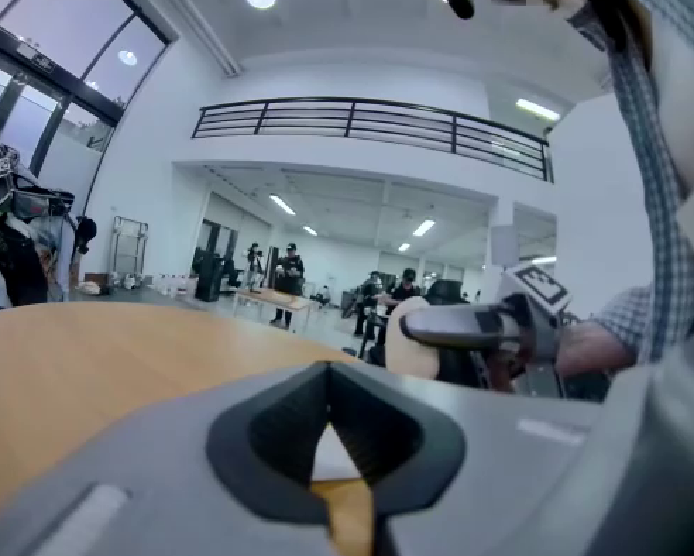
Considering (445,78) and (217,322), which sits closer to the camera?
(217,322)

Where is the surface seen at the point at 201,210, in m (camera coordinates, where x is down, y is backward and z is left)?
(-1.254, -3.323, 2.757)

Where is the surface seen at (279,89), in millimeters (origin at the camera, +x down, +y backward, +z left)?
(-3033, -2541, 987)

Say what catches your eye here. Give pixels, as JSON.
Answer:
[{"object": "soap", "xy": [416, 349]}]

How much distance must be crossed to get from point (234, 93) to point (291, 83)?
3.649 ft

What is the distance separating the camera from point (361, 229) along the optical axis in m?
4.935

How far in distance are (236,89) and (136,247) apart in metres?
3.245

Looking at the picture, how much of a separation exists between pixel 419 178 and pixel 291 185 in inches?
90.85

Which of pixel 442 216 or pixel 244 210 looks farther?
pixel 244 210

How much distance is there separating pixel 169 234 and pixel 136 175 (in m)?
1.132

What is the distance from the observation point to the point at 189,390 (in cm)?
26.9

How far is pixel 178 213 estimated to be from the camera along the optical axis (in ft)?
9.313

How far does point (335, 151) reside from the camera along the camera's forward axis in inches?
87.67

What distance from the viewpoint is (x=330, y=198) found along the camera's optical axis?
3767 millimetres

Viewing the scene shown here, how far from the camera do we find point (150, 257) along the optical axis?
247.2cm

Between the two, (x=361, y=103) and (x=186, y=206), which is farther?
(x=186, y=206)

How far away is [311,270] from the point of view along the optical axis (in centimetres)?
504.5

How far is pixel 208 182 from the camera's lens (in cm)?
331.4
